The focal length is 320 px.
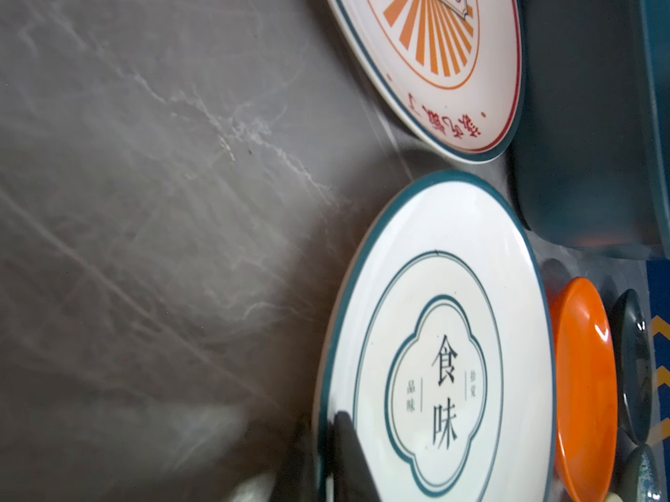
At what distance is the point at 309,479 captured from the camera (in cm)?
7.0

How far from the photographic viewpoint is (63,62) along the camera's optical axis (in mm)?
71

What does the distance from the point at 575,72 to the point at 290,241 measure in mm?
197

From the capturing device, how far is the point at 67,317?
69 mm

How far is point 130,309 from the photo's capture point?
0.251ft

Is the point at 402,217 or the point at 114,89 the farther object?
the point at 402,217

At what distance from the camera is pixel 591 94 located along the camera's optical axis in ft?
0.59

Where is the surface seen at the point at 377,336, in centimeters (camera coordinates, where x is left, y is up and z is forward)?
(-1.5, -2.9, 12.0)

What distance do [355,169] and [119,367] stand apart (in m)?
0.10

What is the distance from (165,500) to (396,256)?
0.320ft

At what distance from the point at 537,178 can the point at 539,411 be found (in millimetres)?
132

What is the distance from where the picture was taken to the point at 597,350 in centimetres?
29.4

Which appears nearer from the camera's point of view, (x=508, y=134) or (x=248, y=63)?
(x=248, y=63)

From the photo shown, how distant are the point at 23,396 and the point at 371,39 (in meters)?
0.15

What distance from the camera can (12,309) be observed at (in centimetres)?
6.3

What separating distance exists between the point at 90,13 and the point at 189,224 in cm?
5.2

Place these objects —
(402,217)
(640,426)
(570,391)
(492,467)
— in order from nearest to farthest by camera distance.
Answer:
(402,217) < (492,467) < (570,391) < (640,426)

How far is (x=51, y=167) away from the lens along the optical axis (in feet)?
0.23

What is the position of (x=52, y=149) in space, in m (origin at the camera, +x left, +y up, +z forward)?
(0.062, 0.021, 0.069)

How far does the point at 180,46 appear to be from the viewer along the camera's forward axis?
8.8 cm

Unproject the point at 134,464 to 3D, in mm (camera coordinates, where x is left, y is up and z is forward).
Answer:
(47, -47, 75)

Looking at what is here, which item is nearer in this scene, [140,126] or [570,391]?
[140,126]

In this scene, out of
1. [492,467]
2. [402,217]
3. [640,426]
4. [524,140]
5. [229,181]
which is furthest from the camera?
[640,426]
